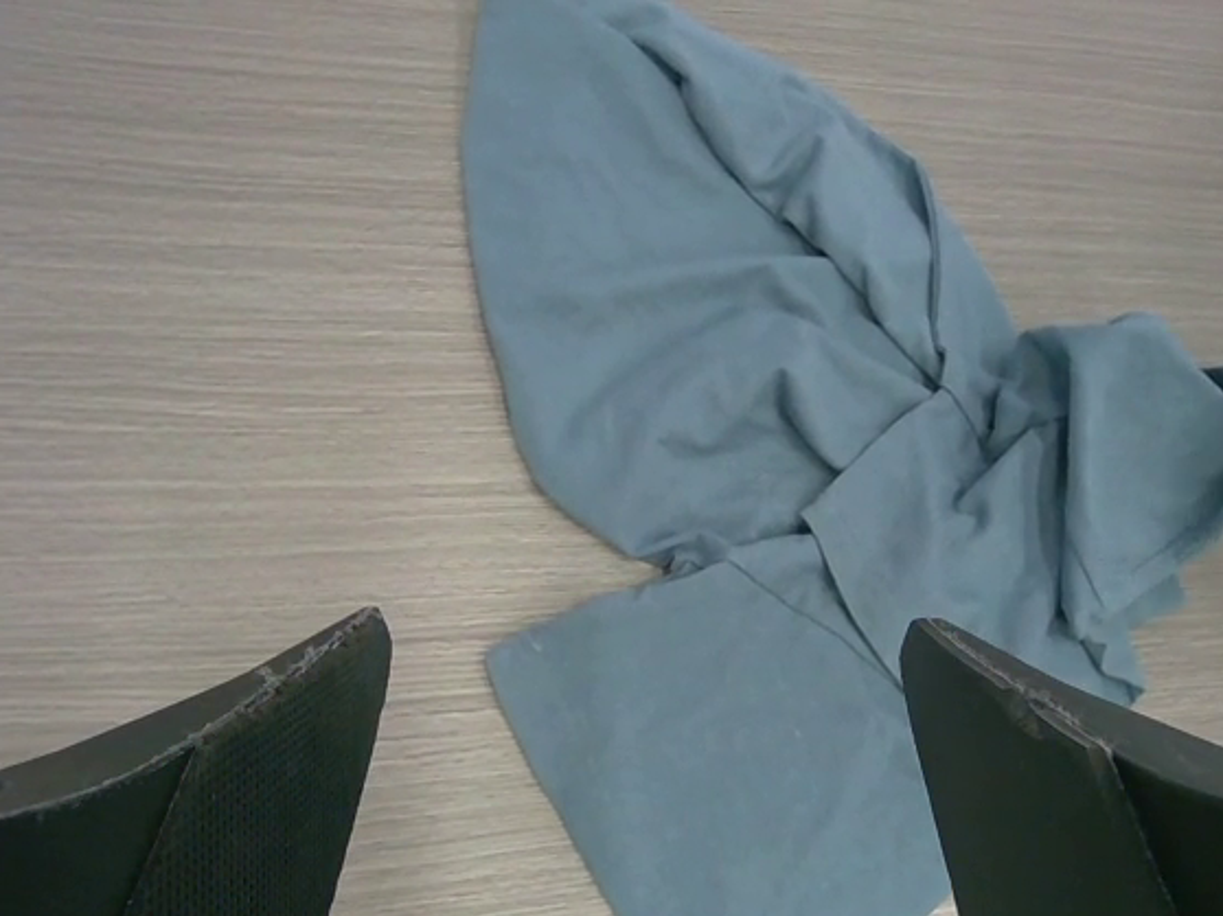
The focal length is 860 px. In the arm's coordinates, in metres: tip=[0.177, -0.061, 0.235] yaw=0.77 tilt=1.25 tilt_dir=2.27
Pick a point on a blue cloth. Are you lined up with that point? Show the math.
Blue cloth: pixel (774, 384)
Spot straight below the gripper: (549, 766)
Gap right in the image ≈ 0.104 m
Gap up in the image ≈ 0.189 m
Image right, in the arm's axes = (cos(yaw), sin(yaw)) = (cos(0.77), sin(0.77)) = (0.718, 0.696)
Image up, in the arm's axes = (-sin(yaw), cos(yaw)) = (-0.696, 0.718)
Move = gap right · image right + gap up · image up = 0.104 · (0.718, 0.696) + 0.189 · (-0.696, 0.718) = (-0.057, 0.208) m
New position = tip + move = (0.177, -0.061) + (-0.057, 0.208) = (0.120, 0.147) m
Length of the move = √((-0.057)² + 0.208²) = 0.216 m
Lined up (within 0.02 m)? 0.216 ≥ 0.02, so no
